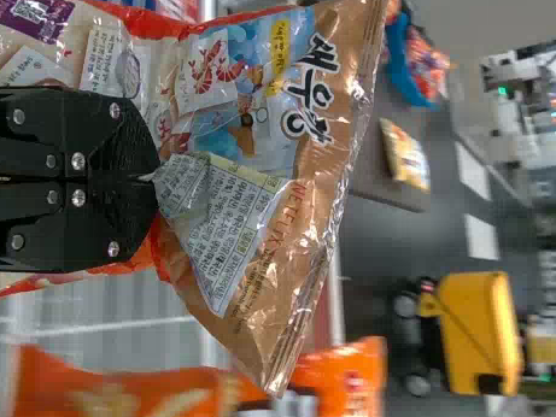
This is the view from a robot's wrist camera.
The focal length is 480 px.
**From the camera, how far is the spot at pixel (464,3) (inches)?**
65.8 in

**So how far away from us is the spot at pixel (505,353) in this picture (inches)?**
111.0 in

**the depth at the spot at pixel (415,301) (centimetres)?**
311.6 cm

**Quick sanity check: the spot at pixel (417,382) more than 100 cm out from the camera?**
yes

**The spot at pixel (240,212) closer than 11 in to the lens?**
yes

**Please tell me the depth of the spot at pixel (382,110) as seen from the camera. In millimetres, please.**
1388 mm

